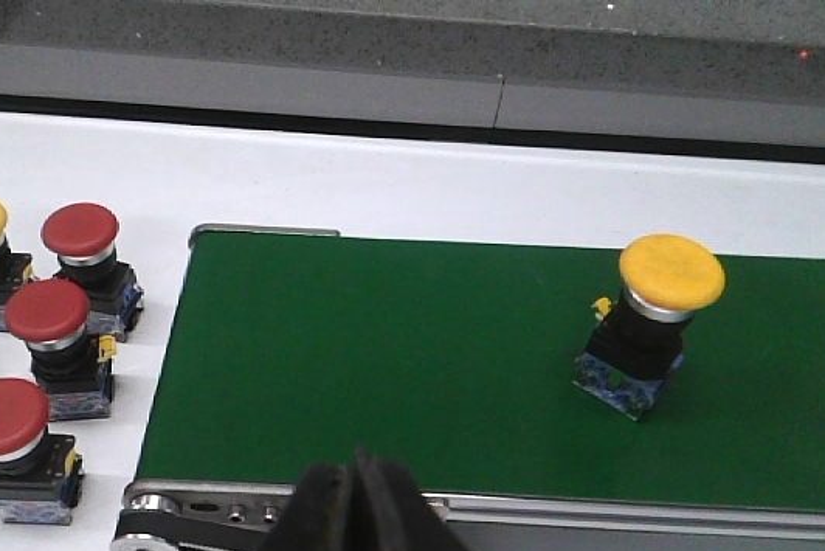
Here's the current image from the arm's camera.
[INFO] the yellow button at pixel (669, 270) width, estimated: 4 cm.
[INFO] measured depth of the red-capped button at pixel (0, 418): 32 cm.
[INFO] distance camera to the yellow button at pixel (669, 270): 29 cm.
